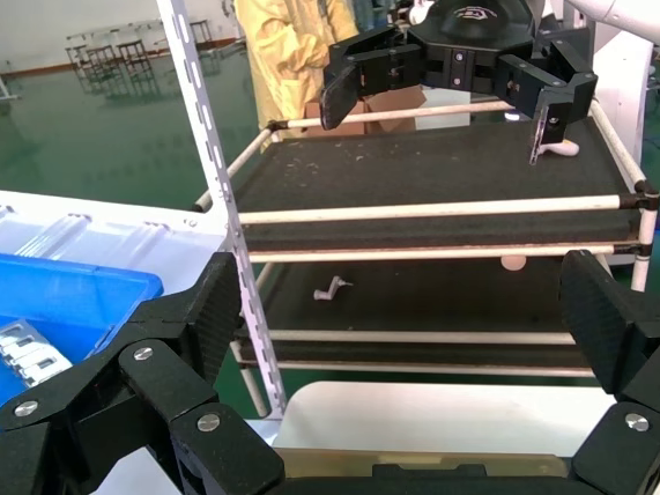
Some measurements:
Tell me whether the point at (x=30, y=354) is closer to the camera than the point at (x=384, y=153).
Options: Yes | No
Yes
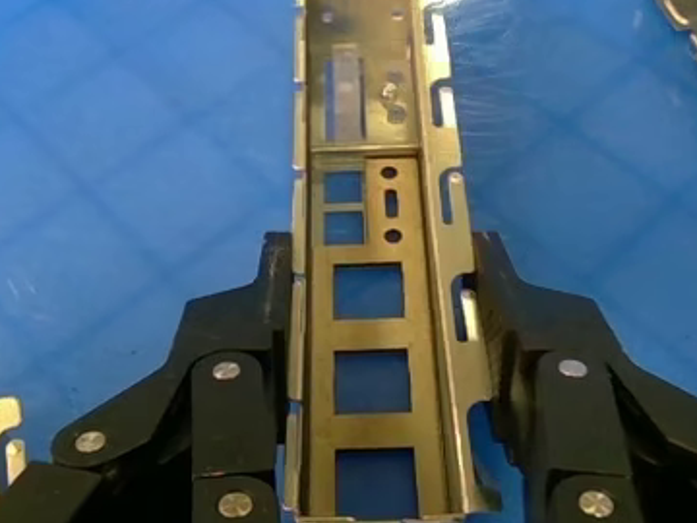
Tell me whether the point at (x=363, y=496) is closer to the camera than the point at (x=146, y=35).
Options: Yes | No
Yes
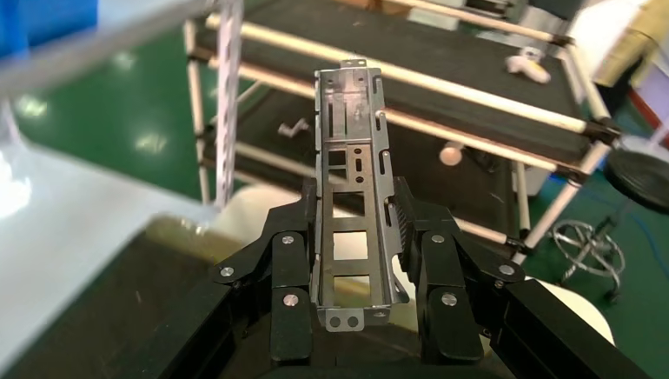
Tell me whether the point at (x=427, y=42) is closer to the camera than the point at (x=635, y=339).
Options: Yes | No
Yes
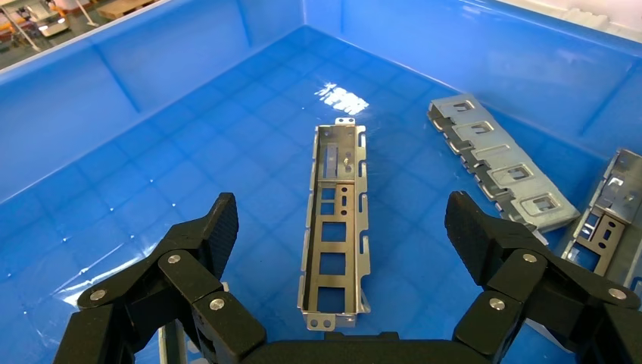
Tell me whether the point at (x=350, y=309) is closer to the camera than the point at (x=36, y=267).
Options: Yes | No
Yes
